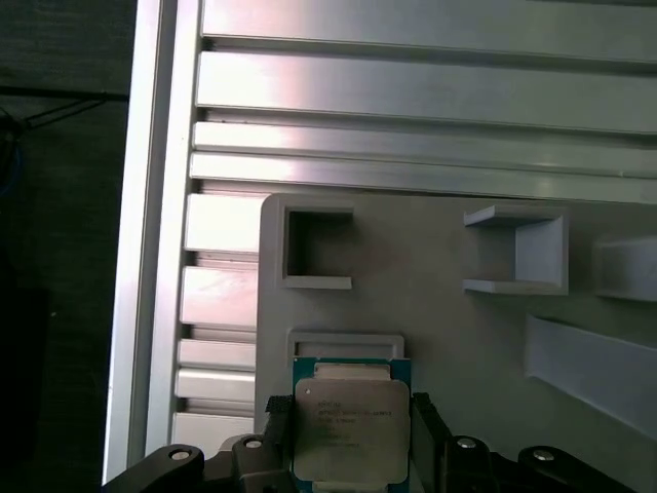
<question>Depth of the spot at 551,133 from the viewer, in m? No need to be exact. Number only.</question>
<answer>0.22</answer>
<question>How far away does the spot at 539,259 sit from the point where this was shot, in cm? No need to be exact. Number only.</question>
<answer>19</answer>
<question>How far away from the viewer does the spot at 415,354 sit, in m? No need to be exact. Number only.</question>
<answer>0.21</answer>
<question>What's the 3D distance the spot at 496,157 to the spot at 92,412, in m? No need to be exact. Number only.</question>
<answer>1.19</answer>
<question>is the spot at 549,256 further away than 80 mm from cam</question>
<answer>Yes.</answer>
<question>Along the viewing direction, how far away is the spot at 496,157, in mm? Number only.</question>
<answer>223</answer>
